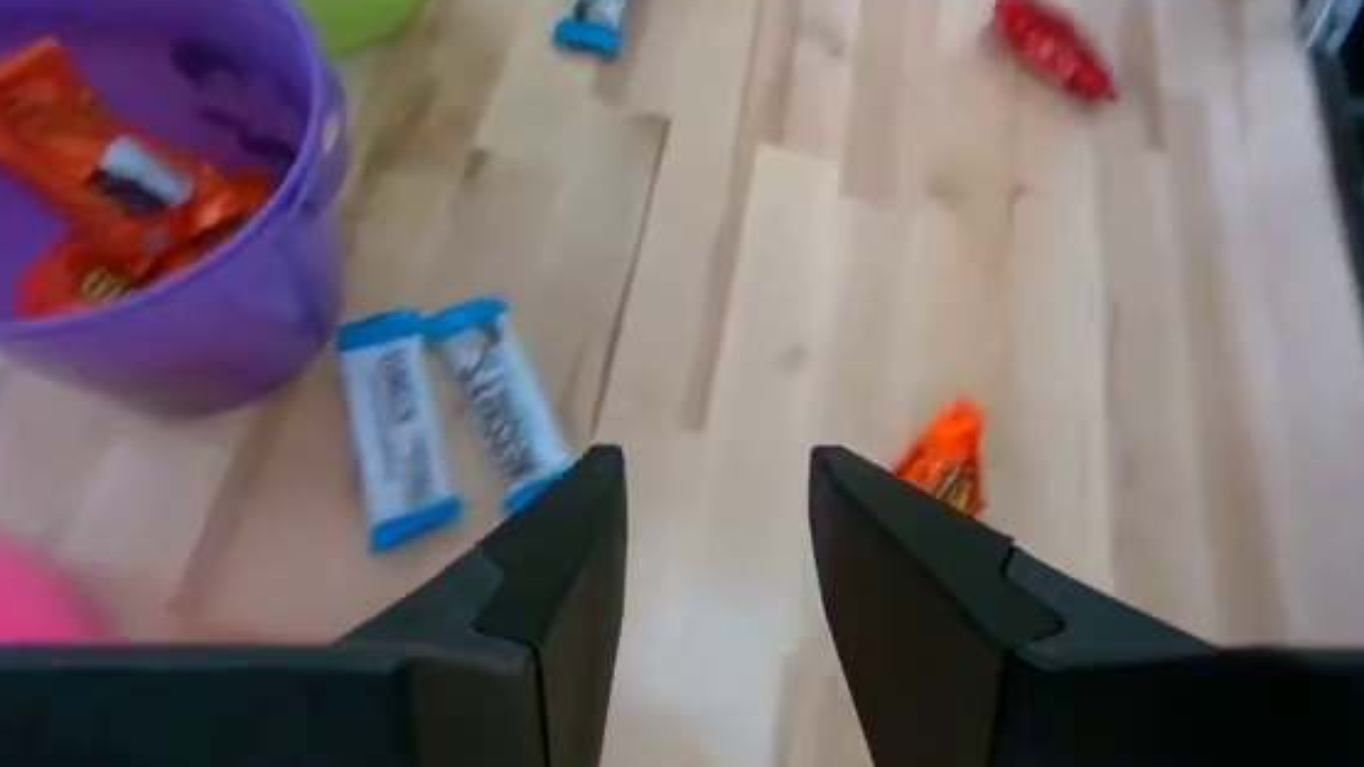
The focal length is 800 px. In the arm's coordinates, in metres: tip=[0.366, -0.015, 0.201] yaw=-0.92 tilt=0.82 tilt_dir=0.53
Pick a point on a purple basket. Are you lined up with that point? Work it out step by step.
Purple basket: pixel (227, 308)
Going straight down, the gripper lands at: (603, 642)
Error right in the image ≈ -0.122 m
Error up in the image ≈ 0.083 m
Image right, in the arm's axes = (cos(yaw), sin(yaw)) = (cos(-0.92), sin(-0.92)) = (0.606, -0.796)
Image up, in the arm's axes = (-sin(yaw), cos(yaw)) = (0.796, 0.606)
Move = error right × image right + error up × image up = -0.122 × (0.606, -0.796) + 0.083 × (0.796, 0.606) = (-0.008, 0.147) m
New position = tip + move = (0.366, -0.015) + (-0.008, 0.147) = (0.358, 0.132) m
Length of the move = √((-0.008)² + 0.147²) = 0.147 m
Lined up (within 0.02 m)? 0.147 ≥ 0.02, so no
